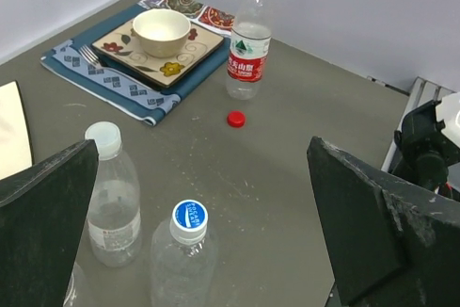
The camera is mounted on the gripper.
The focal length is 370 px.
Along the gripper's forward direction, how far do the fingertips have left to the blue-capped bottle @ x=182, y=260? 18 mm
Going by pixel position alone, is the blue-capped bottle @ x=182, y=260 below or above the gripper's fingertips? Below
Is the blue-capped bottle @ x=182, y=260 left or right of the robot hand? Left
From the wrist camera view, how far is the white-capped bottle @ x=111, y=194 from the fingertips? 243 mm
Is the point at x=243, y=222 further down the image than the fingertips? Yes
